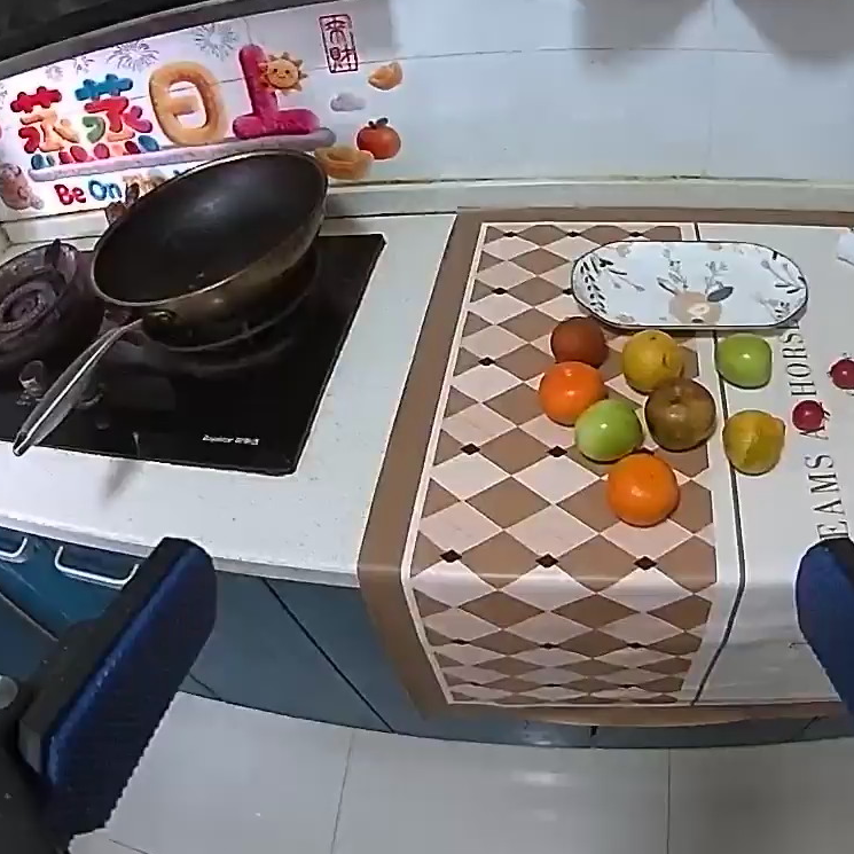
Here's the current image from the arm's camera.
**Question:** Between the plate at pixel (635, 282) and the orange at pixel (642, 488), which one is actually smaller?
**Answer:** The orange

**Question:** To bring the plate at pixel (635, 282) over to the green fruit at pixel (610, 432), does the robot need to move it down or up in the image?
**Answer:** Down

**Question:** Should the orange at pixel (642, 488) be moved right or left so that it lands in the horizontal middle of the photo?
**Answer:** Left

